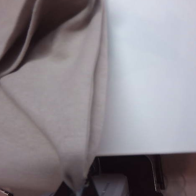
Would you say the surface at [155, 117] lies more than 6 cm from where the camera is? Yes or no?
yes
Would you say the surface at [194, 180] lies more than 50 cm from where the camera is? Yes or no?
yes
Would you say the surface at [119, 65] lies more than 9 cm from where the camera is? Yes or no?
yes
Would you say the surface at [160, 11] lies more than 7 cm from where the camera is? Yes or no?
yes
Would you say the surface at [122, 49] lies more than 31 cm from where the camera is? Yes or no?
no
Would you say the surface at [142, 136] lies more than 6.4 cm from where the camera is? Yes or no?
yes
